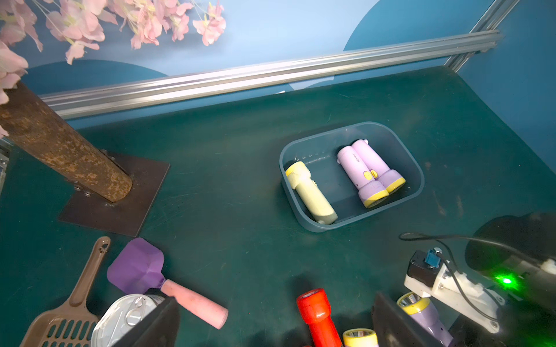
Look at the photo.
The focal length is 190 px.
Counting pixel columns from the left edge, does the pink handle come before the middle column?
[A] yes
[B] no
[A]

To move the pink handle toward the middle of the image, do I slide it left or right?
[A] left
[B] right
[B]

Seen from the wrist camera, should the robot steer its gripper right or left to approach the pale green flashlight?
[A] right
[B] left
[A]

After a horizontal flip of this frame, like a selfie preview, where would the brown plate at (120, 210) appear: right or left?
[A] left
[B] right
[B]

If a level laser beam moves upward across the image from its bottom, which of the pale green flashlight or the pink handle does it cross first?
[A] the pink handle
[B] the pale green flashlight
[A]

